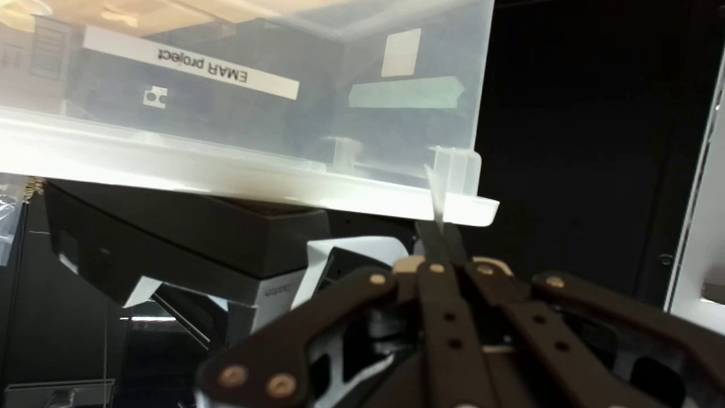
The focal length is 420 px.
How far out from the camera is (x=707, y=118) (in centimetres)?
44.0

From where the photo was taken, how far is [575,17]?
53.3 cm

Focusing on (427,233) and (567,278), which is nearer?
(567,278)

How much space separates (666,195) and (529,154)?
0.165 m

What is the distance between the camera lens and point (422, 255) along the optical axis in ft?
0.482

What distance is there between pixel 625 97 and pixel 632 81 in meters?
0.020

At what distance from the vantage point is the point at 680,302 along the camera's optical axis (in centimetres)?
76.0

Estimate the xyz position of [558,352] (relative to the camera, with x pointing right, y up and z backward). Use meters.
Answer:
(0.040, -0.030, -0.085)

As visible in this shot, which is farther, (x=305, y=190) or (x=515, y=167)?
(x=515, y=167)

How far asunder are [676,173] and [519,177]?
0.175 m

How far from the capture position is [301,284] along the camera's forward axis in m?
0.199

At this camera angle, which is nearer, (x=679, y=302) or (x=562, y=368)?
(x=562, y=368)

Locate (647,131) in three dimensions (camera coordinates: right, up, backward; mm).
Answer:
(326, 84, -476)

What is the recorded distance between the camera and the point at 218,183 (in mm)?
176

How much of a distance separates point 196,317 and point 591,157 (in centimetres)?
94.8

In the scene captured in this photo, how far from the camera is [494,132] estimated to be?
606 millimetres

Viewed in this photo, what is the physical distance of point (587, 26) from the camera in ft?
1.720

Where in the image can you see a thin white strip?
[436,192]
